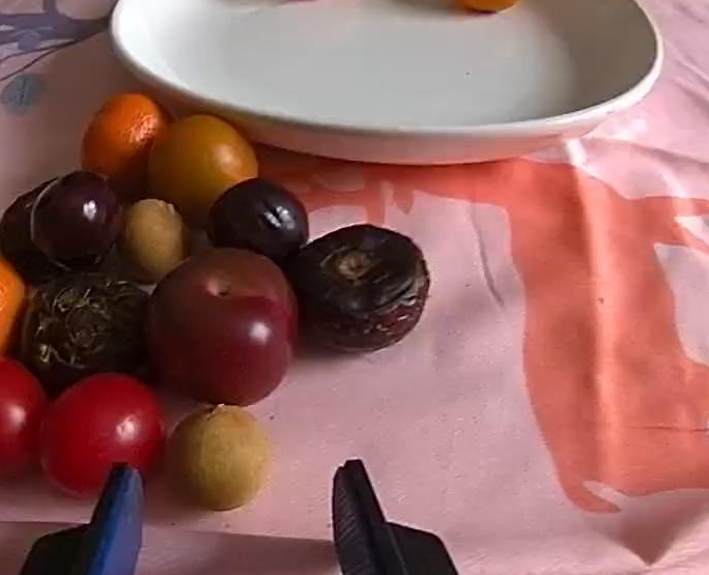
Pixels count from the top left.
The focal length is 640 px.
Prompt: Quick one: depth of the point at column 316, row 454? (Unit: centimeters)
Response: around 15.9 cm

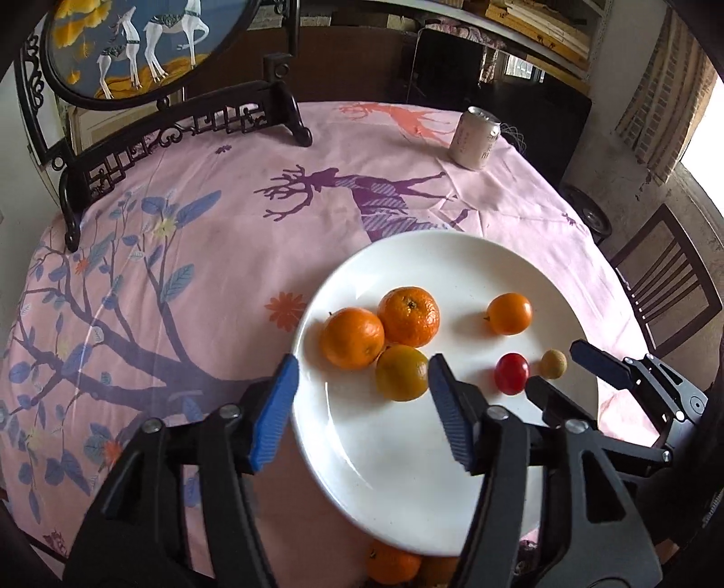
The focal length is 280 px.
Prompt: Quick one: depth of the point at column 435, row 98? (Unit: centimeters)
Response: around 226.2 cm

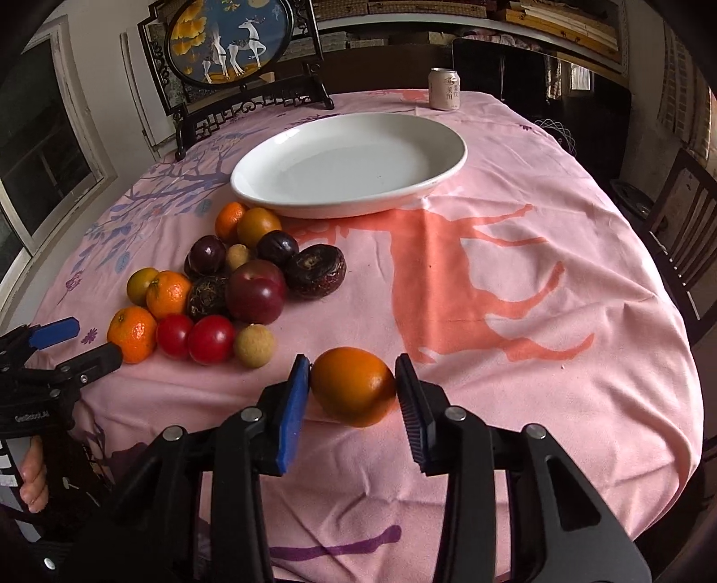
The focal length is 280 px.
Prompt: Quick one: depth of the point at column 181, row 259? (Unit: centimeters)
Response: around 23.2 cm

